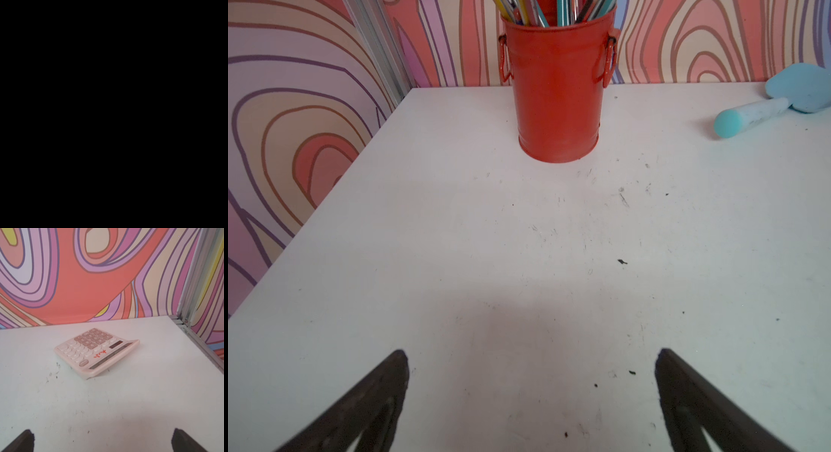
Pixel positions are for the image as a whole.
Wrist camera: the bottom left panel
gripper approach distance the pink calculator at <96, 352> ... 19 cm
